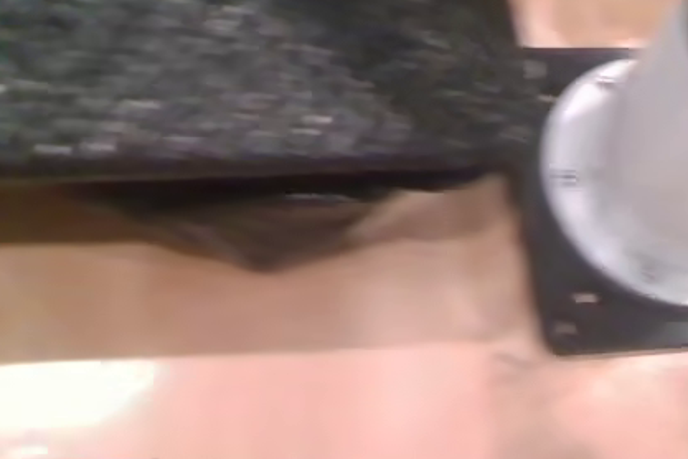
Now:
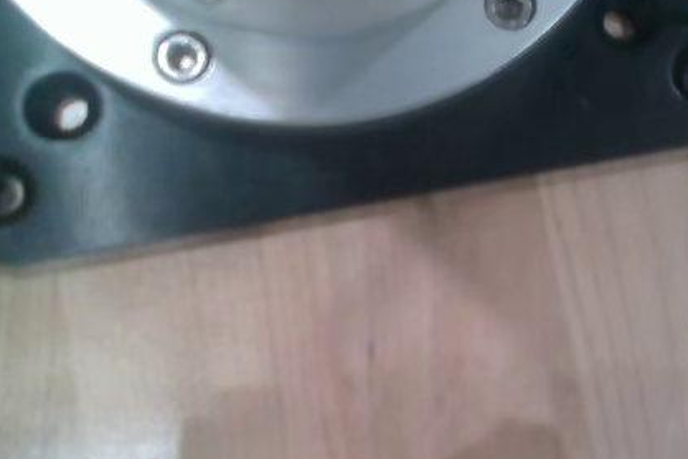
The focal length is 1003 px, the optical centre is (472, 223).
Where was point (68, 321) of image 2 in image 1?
[581, 382]
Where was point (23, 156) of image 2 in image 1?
[569, 311]
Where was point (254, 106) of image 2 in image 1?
[671, 296]
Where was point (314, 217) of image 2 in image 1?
[674, 349]
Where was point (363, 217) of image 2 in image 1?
out of view
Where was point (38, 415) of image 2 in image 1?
[571, 419]
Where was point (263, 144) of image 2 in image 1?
[674, 311]
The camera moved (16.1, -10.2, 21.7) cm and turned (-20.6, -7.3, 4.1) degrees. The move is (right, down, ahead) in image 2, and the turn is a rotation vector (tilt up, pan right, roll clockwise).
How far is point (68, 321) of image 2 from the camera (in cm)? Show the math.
In image 1: (581, 382)
Lens distortion: small
Corrected for the turn = (581, 382) rotated by (20.6, 7.3, -4.1) degrees = (714, 3)
Shift in x = 714 - 68 = 646 px
Pixels from centre = 714 - 472 = 242 px
Depth = (focal length · move right - pixels from centre · move ahead) / shift = (1003 · 16.1 - 242 · 21.7) / 646 = (16148.3 - 5251.4) / 646 = 10896.9 / 646 = 16.9 cm
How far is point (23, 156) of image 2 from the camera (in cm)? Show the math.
In image 1: (569, 311)
Lens distortion: small
Corrected for the turn = (569, 311) rotated by (20.6, 7.3, -4.1) degrees = (700, -72)
Shift in x = 700 - 23 = 677 px
Pixels from centre = 700 - 472 = 228 px
Depth = (focal length · move right - pixels from centre · move ahead) / shift = (1003 · 16.1 - 228 · 21.7) / 677 = (16148.3 - 4947.6) / 677 = 11200.7 / 677 = 16.5 cm
